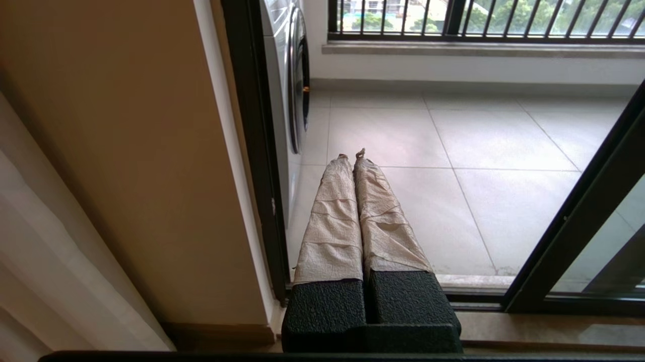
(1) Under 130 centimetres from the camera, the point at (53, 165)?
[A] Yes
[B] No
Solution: [A]
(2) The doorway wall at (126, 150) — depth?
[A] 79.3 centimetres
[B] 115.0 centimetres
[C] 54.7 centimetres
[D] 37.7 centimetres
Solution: [C]
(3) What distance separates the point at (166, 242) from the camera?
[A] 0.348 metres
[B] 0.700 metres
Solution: [B]
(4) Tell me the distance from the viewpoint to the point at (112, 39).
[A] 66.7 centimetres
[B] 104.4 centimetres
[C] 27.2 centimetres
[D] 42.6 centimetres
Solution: [D]
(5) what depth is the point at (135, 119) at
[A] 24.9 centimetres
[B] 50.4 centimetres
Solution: [B]
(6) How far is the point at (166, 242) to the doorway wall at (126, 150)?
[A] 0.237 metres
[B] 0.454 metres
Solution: [A]
